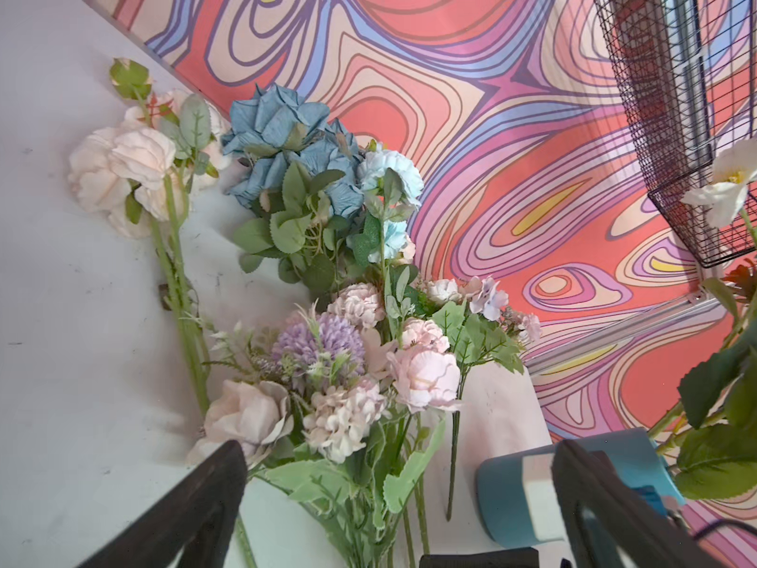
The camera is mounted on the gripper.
Sweeping sideways from the photo's centre, which direction gets you to the edge without ever passing the blue vase located at (628, 446), right or left?
Answer: left
Of left or right, which half of the picture contains the green leaf located at (725, 462)?
Answer: right
